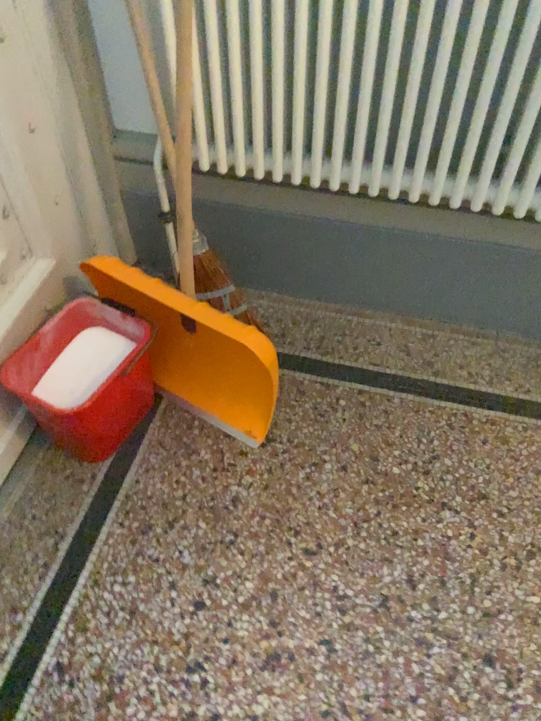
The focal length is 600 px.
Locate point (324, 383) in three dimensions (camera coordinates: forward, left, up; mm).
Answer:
(1582, -145, -80)

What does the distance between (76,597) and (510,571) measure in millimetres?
908

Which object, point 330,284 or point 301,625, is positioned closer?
point 301,625

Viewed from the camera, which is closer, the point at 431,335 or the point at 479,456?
the point at 479,456

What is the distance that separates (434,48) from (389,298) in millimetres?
695

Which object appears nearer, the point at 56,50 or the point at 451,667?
the point at 451,667

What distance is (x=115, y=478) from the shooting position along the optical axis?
1.42 m

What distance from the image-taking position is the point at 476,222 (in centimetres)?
142

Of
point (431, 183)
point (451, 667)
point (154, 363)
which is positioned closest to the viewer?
point (451, 667)

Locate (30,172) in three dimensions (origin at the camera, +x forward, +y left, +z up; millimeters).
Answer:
(1310, 523, 398)

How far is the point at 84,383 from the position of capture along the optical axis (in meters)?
1.39

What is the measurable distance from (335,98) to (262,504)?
2.96 feet

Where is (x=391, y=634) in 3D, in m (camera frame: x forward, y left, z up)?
(1.18, -0.24, -0.56)

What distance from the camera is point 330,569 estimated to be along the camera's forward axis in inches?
49.8

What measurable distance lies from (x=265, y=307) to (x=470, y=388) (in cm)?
62

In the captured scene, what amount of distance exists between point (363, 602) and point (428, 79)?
1066 mm

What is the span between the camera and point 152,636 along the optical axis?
1.19 metres

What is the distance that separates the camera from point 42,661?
46.0 inches

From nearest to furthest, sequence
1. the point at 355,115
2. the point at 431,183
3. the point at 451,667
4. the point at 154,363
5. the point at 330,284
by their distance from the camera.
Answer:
the point at 451,667 → the point at 355,115 → the point at 431,183 → the point at 154,363 → the point at 330,284

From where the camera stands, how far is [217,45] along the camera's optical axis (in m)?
1.24

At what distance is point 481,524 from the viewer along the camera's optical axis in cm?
132

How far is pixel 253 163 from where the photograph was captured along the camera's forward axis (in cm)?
142

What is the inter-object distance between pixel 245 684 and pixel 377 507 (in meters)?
0.46
